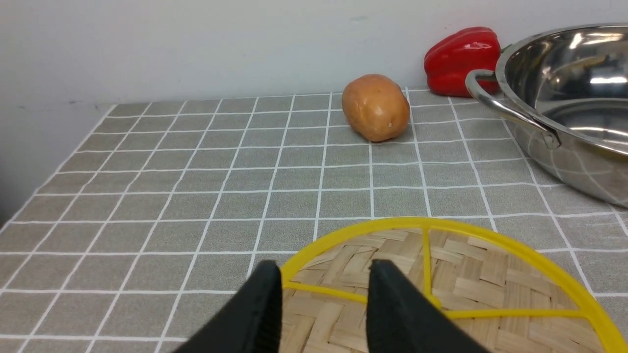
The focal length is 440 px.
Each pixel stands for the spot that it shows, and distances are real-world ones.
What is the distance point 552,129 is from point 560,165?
4.2 centimetres

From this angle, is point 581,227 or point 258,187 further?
point 258,187

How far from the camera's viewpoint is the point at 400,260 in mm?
305

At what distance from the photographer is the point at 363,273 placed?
0.298 m

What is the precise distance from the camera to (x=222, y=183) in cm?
43.7

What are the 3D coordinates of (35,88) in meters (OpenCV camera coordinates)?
(-0.381, -0.126, 0.604)

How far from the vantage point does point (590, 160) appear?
0.329 m

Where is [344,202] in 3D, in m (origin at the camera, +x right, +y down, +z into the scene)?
(0.025, 0.018, 0.394)

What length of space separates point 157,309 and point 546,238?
0.293 meters

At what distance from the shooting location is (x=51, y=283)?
0.344m

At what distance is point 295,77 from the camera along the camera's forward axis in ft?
1.890

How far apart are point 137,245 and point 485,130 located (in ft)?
1.182

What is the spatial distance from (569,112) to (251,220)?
0.351m

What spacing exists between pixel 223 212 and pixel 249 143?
118 millimetres

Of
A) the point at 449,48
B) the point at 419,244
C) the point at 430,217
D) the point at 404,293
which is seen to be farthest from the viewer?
the point at 449,48

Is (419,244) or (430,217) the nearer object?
(419,244)

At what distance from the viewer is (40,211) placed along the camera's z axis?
0.423 m

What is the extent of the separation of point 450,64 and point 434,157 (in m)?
0.133

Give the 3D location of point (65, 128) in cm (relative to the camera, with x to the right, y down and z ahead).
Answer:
(-36.2, -7.8, 64.2)

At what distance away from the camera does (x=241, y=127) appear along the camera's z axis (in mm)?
525

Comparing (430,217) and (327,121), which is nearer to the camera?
(430,217)

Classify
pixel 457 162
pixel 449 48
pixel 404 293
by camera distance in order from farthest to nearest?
pixel 449 48 → pixel 457 162 → pixel 404 293

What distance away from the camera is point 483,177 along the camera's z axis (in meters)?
0.405
